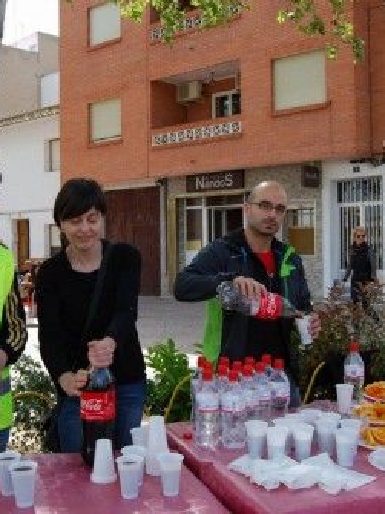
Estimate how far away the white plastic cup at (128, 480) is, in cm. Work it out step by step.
Edge pixels: (129, 455), (130, 499)
Actual span ≈ 14.2 cm
Apparent span = √((130 − 129)² + (499 − 455)²) = 44 px
Focal length ≈ 680 px
Depth = focal length × actual span / apparent span = 680 × 14.2 / 44 = 219.5 cm
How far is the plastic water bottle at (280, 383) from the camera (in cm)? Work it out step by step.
Edge pixels: (277, 358), (282, 415)
Actual span ≈ 26.2 cm
Apparent span = √((282 − 277)² + (415 − 358)²) = 57 px
Depth = focal length × actual span / apparent span = 680 × 26.2 / 57 = 312.6 cm
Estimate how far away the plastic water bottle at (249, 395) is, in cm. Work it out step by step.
Edge pixels: (245, 363), (252, 419)
Actual span ≈ 23.2 cm
Apparent span = √((252 − 245)² + (419 − 363)²) = 56 px
Depth = focal length × actual span / apparent span = 680 × 23.2 / 56 = 281.7 cm
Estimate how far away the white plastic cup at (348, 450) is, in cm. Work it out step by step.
Edge pixels: (346, 428), (346, 467)
Actual span ≈ 14.6 cm
Apparent span = 467 − 428 = 39 px
Depth = focal length × actual span / apparent span = 680 × 14.6 / 39 = 254.6 cm
